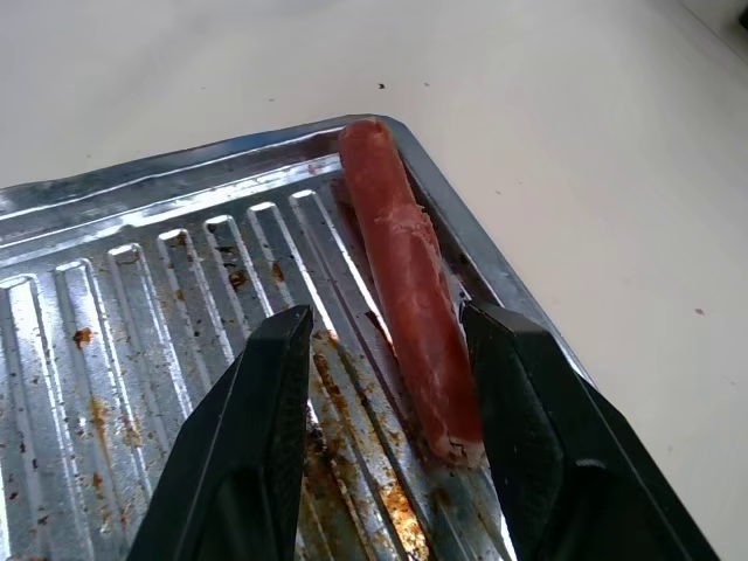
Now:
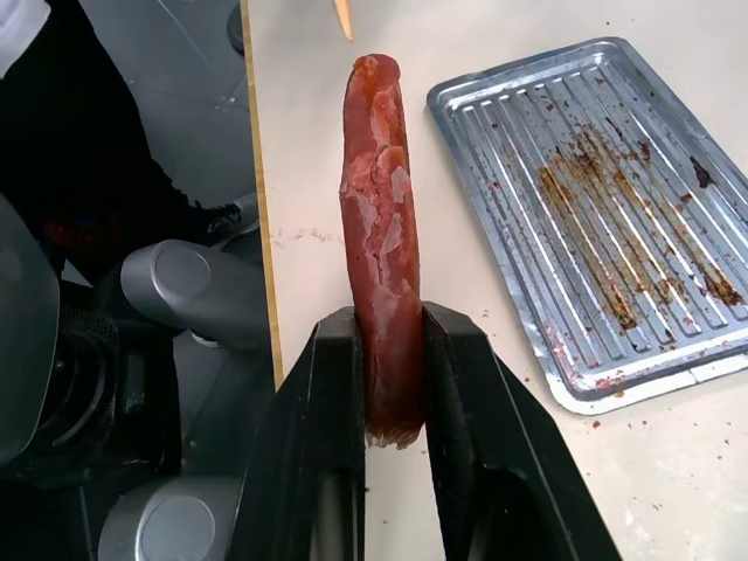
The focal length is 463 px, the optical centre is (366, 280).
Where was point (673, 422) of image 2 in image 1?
out of view
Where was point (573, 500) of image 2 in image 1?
on the gripper
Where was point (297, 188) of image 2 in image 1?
out of view
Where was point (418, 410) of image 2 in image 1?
on the gripper
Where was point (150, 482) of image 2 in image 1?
out of view
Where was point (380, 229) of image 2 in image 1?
moved
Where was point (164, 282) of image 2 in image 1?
out of view
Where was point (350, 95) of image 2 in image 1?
moved
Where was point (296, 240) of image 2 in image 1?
out of view
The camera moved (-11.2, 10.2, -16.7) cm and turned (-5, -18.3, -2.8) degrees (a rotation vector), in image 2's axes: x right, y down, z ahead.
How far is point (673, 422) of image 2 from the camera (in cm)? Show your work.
Match in image 1: out of view, so can't triangulate
Depth ≈ 19.6 cm
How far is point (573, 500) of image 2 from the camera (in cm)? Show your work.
Match in image 1: it moves with the camera, so can't triangulate
Depth ≈ 5.6 cm
